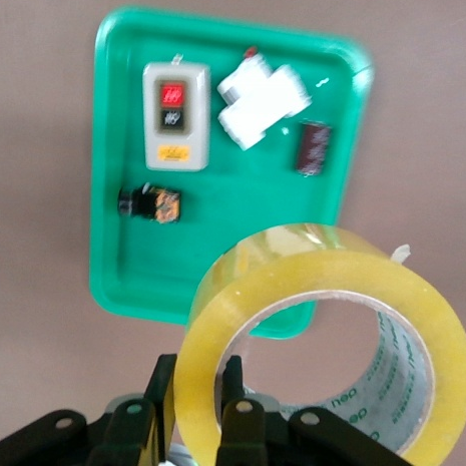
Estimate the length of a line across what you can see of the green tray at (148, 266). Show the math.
True size ≈ 26.1 cm
Edge pixels: (94, 155), (342, 193)
Size in pixels = √((342 − 94)² + (193 − 155)²) = 251 px
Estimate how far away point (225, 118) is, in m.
0.376
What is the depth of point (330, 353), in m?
0.504
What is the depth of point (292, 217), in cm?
44.1
